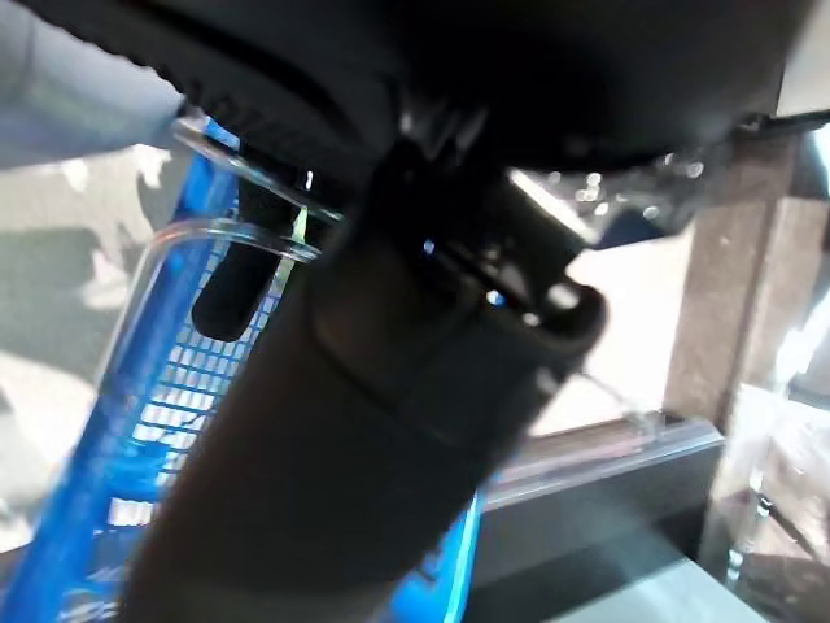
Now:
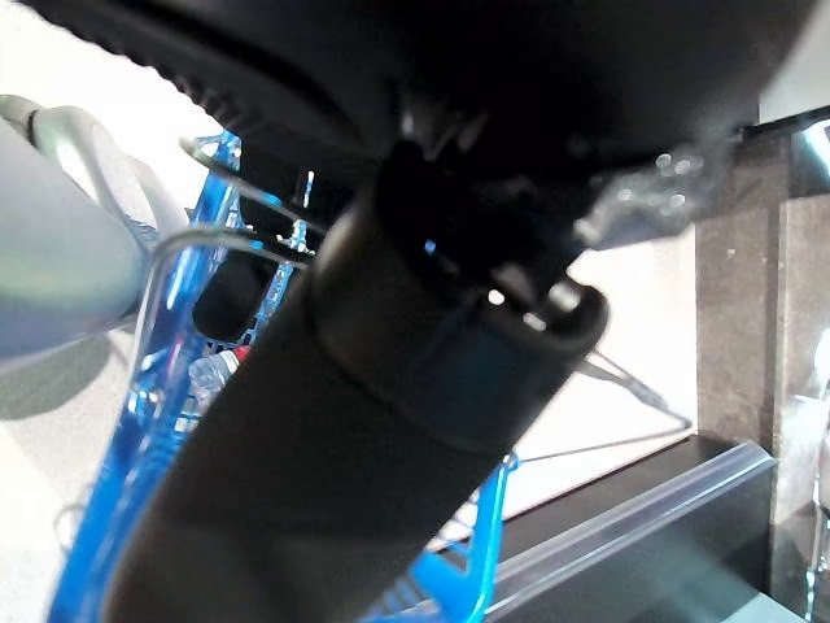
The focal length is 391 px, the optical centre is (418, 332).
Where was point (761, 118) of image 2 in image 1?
[778, 111]
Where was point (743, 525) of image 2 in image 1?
[681, 495]
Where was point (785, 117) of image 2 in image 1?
[799, 113]
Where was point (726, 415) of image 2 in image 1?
[690, 396]
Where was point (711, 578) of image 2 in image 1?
[644, 534]
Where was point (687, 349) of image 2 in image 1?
[665, 330]
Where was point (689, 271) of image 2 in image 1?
[682, 256]
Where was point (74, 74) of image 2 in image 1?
out of view
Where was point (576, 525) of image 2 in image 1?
[531, 462]
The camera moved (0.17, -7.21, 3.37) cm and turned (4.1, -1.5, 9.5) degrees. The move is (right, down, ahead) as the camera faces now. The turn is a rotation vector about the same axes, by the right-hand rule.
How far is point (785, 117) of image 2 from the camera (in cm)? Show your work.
Match in image 1: (799, 113)
Lens distortion: too large to triangulate
Depth ≈ 56.5 cm
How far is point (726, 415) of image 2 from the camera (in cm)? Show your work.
Match in image 1: (690, 396)
Lens distortion: small
Without the rotation = (690, 396) rotated by (-4.1, 1.5, -9.5) degrees = (718, 378)
Shift in y = 378 - 415 = -37 px
Pixels from centre = 378 - 332 = 46 px
Depth = (focal length · move down - pixels from centre · move ahead) / shift = (391 · (-7.21) - 46 · 3.37) / (-37) = (-2819.11 - 155.02) / (-37) = -2974.13 / (-37) = 80.4 cm
